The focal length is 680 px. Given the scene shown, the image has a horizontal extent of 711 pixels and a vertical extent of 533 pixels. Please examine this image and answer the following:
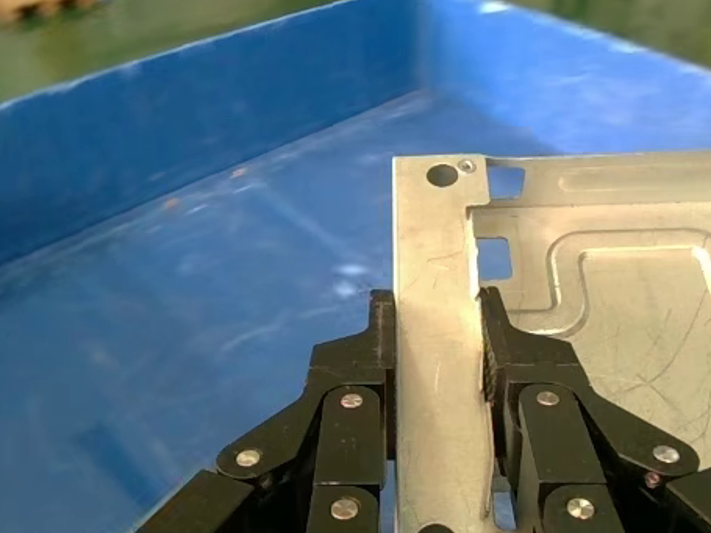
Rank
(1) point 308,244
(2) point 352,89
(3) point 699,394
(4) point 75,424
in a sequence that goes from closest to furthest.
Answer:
(3) point 699,394, (4) point 75,424, (1) point 308,244, (2) point 352,89

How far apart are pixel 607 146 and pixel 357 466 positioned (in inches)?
17.34

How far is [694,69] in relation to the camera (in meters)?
0.427

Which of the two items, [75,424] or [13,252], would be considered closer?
[75,424]

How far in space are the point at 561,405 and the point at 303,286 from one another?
0.283 metres

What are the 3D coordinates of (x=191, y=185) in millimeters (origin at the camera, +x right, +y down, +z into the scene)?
(-112, -55, 480)

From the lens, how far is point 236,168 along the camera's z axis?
494 mm

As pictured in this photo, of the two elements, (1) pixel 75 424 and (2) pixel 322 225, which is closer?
(1) pixel 75 424

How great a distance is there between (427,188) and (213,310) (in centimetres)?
22.0

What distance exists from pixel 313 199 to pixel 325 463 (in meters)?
0.363

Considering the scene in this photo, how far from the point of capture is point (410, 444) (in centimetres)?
14.1

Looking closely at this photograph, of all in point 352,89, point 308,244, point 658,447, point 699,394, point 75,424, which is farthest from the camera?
point 352,89

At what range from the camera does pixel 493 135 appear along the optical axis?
51.8cm

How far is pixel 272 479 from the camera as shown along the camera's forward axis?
0.106 meters

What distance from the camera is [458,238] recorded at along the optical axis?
0.572 ft

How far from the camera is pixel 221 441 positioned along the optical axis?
1.021 ft

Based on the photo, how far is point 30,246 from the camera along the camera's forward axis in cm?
43.6

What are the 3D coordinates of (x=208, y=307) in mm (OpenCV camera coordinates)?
(-81, 23, 382)

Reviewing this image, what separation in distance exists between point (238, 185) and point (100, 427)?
0.680 ft

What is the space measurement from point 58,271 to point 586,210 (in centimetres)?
32.3

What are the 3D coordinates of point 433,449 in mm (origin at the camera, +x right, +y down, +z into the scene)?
(16, 38, 139)

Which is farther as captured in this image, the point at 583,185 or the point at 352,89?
the point at 352,89

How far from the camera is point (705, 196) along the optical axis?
0.671ft
